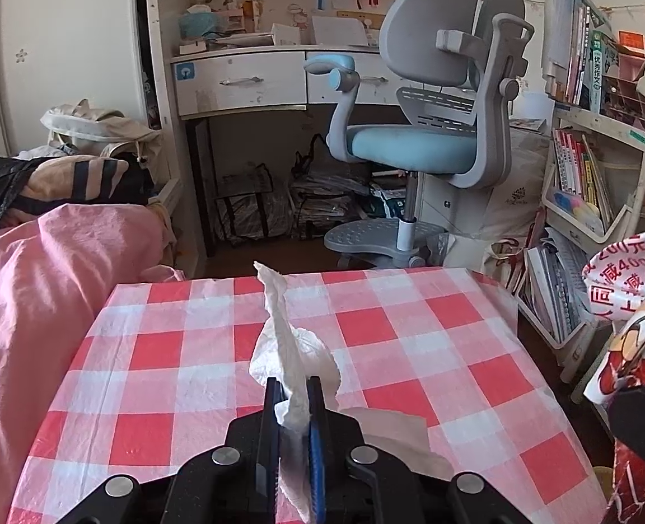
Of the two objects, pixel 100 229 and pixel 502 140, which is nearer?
pixel 100 229

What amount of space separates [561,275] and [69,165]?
3.932 feet

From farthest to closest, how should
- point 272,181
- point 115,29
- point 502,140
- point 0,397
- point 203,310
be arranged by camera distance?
point 272,181
point 115,29
point 502,140
point 203,310
point 0,397

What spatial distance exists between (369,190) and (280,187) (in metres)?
0.39

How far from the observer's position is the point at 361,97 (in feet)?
3.44

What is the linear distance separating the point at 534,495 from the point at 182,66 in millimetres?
1216

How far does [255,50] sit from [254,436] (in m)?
1.10

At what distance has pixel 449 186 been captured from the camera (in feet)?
3.63

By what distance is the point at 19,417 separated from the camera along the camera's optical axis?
208 mm

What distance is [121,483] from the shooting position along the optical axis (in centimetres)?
5.6

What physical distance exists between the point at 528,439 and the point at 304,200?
1.29 m

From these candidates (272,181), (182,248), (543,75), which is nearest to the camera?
(543,75)

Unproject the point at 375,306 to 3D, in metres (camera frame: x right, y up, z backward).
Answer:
(0.062, -0.051, -0.396)

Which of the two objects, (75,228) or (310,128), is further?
(310,128)

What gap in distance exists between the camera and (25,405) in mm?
223

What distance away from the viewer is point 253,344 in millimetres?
338

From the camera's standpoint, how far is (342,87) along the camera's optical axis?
642 millimetres

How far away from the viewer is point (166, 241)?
68.2 cm

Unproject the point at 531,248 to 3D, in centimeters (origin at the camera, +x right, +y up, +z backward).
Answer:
(58.9, 5.4, -84.7)

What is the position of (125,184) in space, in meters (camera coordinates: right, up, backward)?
(-0.442, 0.189, -0.682)

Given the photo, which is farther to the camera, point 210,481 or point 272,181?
point 272,181

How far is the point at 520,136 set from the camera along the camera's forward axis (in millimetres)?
782

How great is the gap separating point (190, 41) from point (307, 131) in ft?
2.44
